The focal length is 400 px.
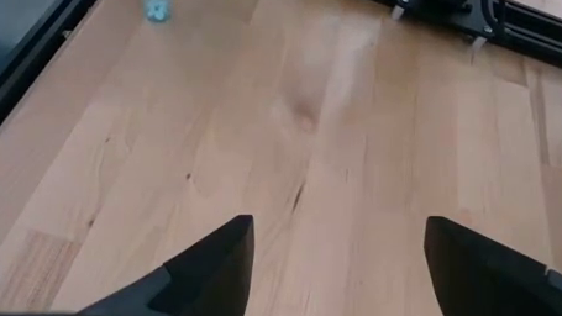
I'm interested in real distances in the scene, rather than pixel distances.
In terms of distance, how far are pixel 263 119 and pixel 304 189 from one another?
76mm

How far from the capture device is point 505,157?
39.8cm

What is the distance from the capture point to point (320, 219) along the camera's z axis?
1.061 ft

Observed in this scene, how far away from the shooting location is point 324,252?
0.31 meters

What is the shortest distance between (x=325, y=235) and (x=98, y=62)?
9.78 inches

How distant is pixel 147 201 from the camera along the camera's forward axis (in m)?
0.30

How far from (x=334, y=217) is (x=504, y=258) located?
0.25 meters

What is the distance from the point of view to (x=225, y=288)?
0.273 ft

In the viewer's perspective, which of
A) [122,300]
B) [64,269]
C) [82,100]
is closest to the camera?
[122,300]

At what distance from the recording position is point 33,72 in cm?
34.7

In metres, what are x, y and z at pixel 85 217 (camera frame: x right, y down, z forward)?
(-0.139, 0.043, 0.290)

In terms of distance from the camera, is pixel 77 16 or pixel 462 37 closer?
pixel 77 16

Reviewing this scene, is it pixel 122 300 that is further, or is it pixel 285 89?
pixel 285 89

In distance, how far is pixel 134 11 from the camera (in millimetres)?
401

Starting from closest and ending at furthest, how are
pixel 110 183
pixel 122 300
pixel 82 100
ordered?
1. pixel 122 300
2. pixel 110 183
3. pixel 82 100

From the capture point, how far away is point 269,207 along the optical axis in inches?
12.61

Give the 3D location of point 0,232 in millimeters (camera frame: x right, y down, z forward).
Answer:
(-188, 50, 275)

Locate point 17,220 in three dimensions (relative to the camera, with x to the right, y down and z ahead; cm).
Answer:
(-18.0, 4.3, 28.1)

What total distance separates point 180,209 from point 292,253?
9.1cm

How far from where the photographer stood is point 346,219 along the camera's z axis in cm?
32.8

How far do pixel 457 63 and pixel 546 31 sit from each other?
16.6cm

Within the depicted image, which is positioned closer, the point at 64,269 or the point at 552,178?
the point at 64,269

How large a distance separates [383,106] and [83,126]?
27.2 cm
